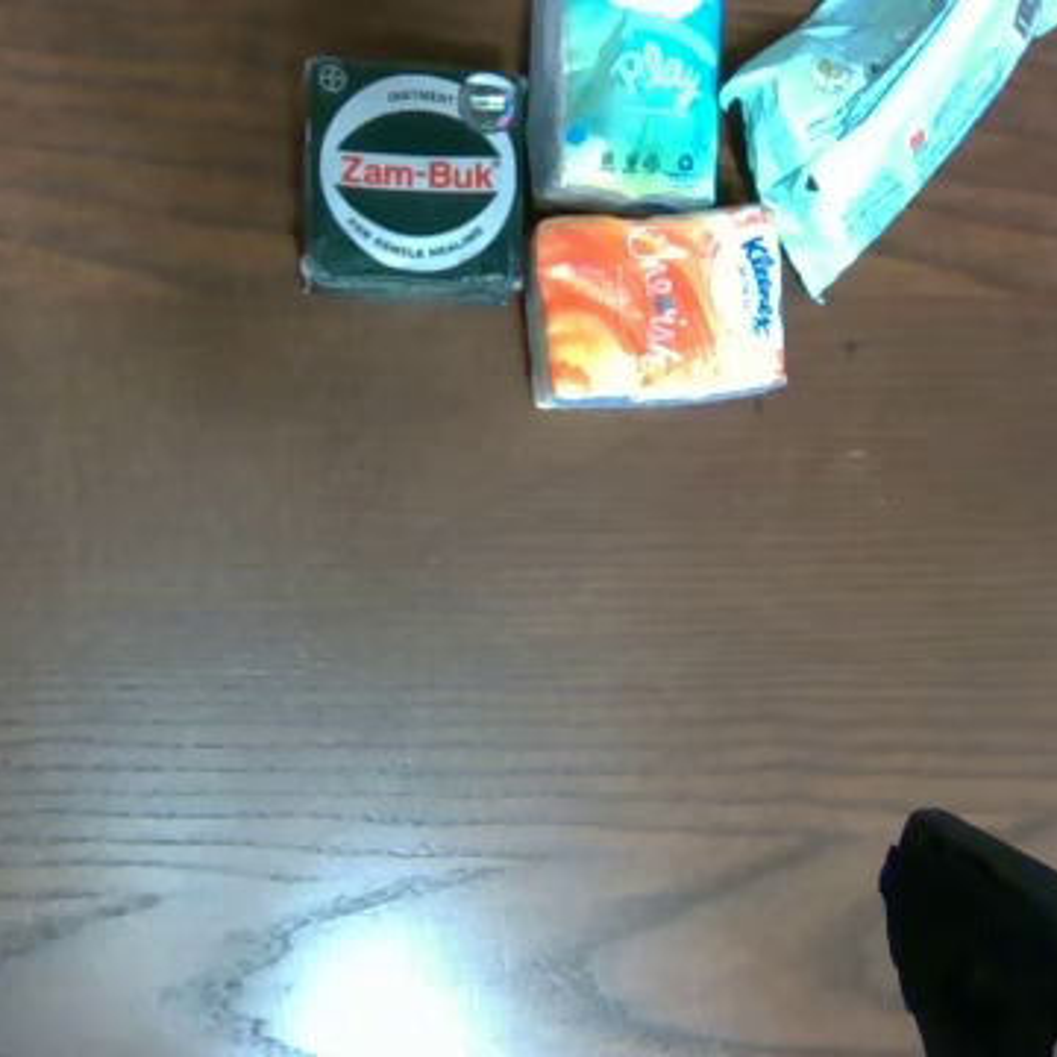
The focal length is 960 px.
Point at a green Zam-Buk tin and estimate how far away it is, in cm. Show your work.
Location: (415, 127)
Edge pixels: (411, 298), (418, 69)
Apparent size = √((418 − 411)² + (298 − 69)²) = 229 px
Physical size ≈ 6.5 cm
Depth = focal length × physical size / apparent size = 960 × 6.5 / 229 = 27.2 cm
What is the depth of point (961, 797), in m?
0.323
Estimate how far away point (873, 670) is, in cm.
31.7
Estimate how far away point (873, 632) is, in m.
0.317
